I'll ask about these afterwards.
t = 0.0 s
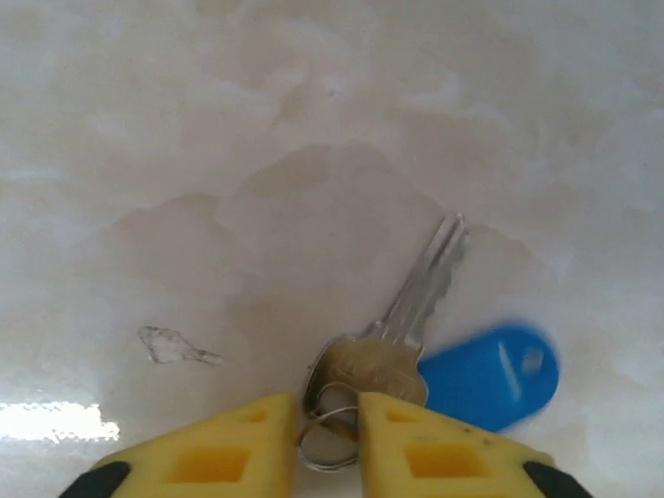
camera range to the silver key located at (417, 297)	9.8 centimetres
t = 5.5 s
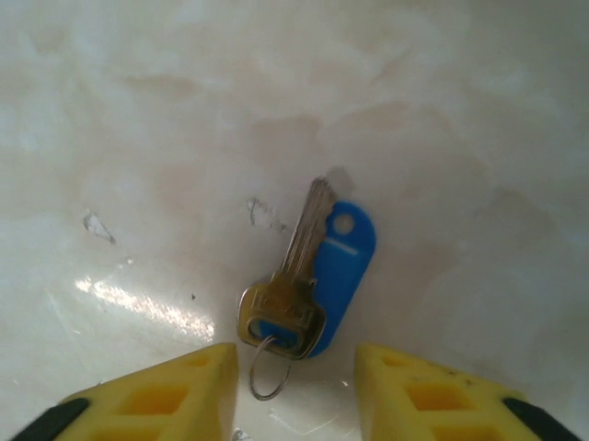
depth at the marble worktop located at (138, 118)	10.5 centimetres
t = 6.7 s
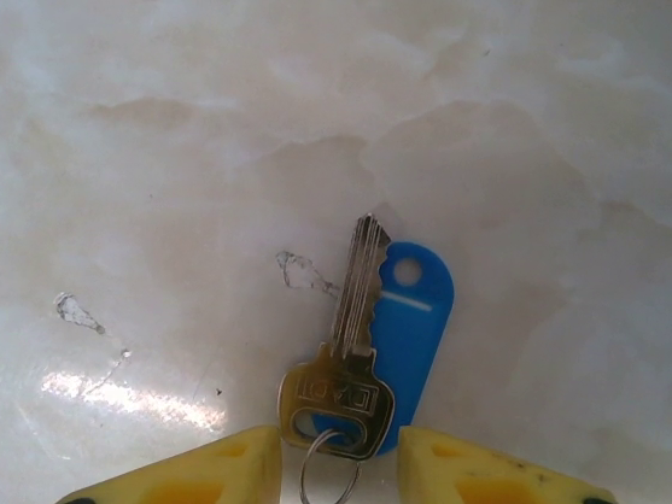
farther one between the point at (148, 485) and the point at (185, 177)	the point at (185, 177)
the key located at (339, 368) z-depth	10.1 centimetres
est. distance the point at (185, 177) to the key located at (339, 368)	5.2 centimetres
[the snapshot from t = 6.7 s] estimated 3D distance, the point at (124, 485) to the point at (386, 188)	7.1 centimetres
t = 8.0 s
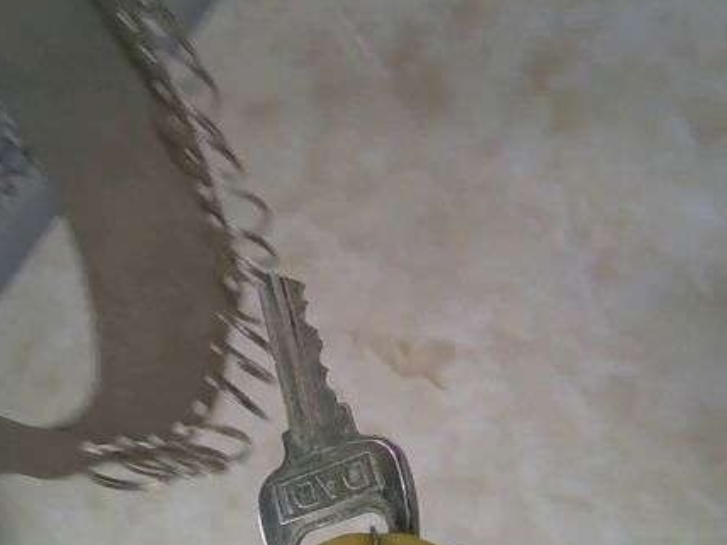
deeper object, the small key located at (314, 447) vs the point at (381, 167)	the point at (381, 167)
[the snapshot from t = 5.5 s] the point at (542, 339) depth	10.2 centimetres
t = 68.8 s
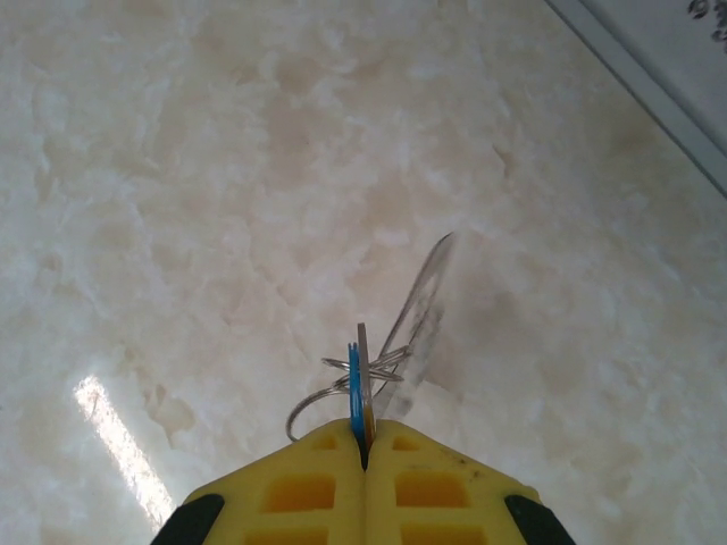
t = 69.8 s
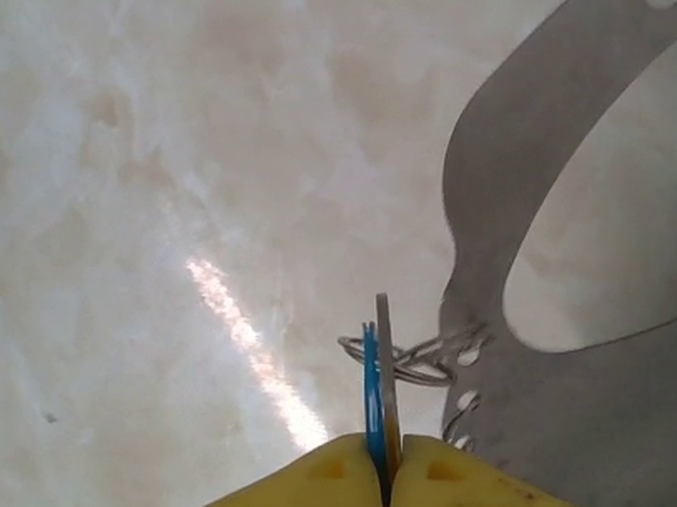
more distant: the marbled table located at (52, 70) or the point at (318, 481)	the marbled table located at (52, 70)
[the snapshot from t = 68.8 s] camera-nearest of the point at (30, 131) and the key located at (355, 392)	the key located at (355, 392)
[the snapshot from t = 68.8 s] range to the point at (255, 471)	7.0 centimetres
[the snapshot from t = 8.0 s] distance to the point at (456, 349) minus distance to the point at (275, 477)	25.5 centimetres
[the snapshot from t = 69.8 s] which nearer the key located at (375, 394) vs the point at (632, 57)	the key located at (375, 394)
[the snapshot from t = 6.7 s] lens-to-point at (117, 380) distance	10.6 centimetres
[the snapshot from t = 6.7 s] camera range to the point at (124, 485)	6.7 centimetres
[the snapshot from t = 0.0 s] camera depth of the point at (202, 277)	8.8 centimetres
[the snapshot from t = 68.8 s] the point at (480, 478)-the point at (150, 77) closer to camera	the point at (480, 478)
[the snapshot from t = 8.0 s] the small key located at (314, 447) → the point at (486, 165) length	34.2 centimetres
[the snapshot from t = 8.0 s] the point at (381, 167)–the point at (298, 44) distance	22.5 centimetres
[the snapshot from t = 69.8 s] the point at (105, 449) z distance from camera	23.3 centimetres
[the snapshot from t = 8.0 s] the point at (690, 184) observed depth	33.9 centimetres
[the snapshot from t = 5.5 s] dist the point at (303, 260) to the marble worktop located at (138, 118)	6.3 centimetres
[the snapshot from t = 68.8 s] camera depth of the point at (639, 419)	30.8 centimetres
